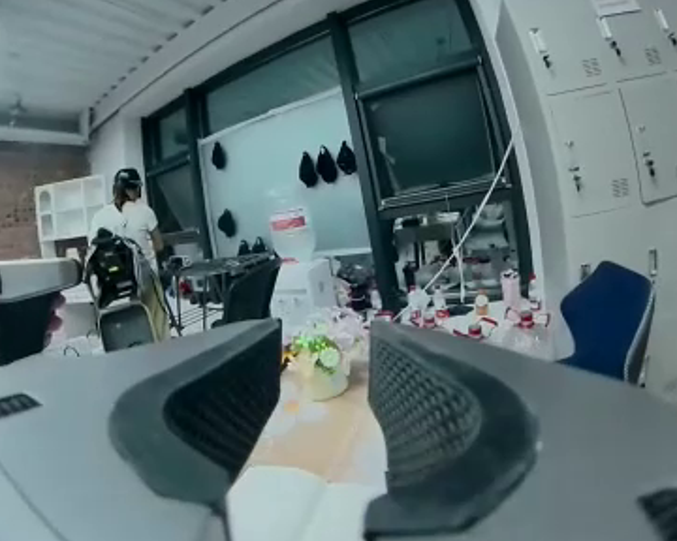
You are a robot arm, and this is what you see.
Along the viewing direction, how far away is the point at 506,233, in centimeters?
183.2 cm
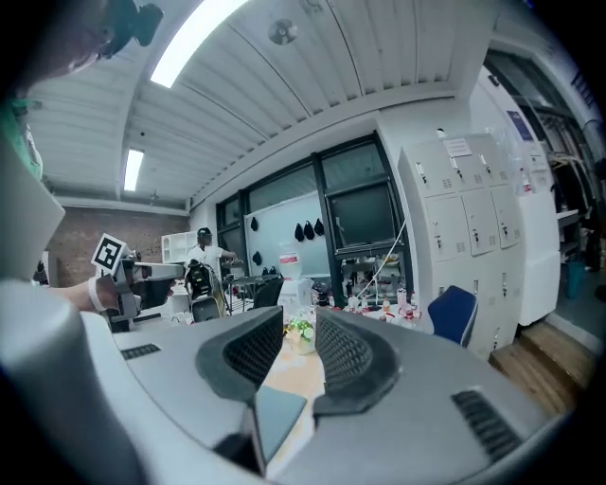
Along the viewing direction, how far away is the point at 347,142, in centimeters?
178.9 cm
